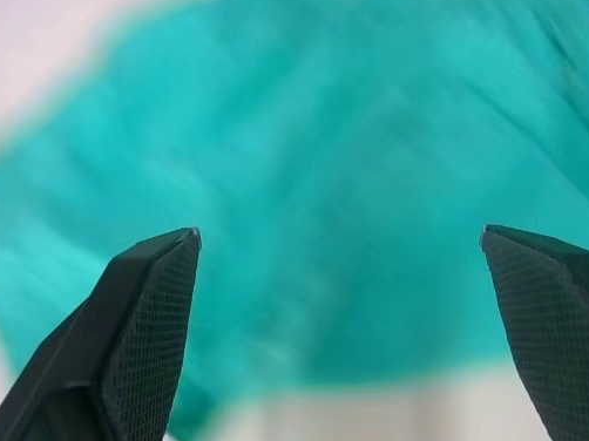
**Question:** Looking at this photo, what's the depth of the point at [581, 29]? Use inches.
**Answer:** around 9.0 in

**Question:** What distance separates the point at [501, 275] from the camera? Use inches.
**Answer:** around 3.8 in

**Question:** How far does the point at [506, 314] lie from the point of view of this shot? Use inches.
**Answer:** around 3.7 in

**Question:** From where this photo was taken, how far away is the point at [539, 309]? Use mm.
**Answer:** around 79 mm

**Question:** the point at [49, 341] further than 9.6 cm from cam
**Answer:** no

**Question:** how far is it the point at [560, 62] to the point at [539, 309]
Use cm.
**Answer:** around 20.6 cm

